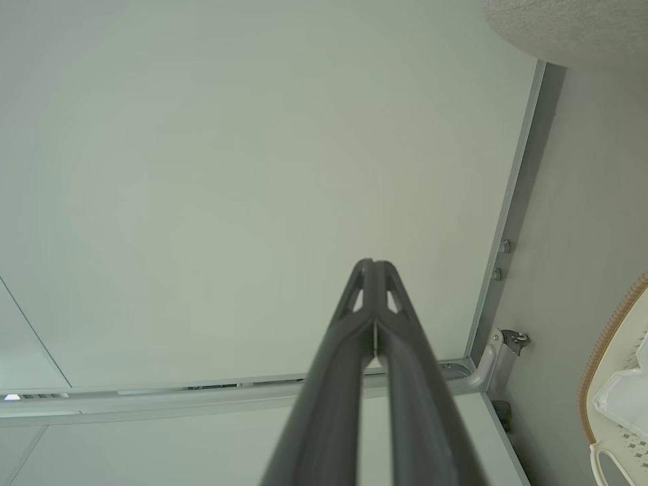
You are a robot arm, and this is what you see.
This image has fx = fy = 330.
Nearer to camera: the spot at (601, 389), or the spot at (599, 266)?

the spot at (601, 389)

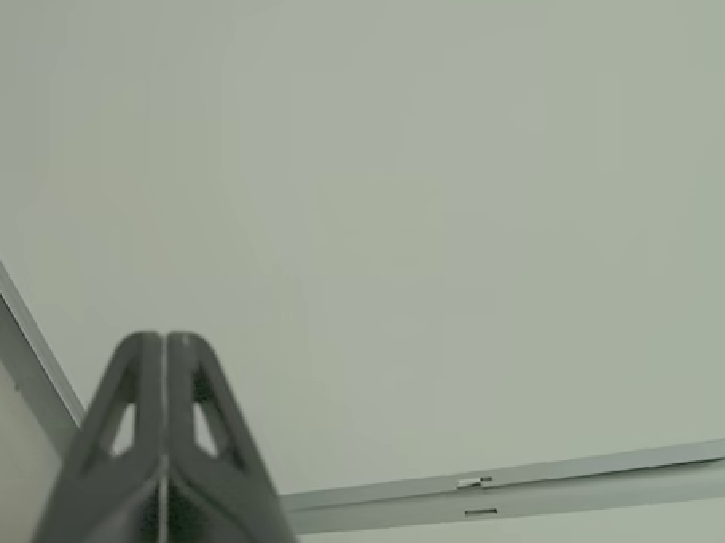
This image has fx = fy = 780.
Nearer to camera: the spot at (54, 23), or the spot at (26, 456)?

the spot at (54, 23)

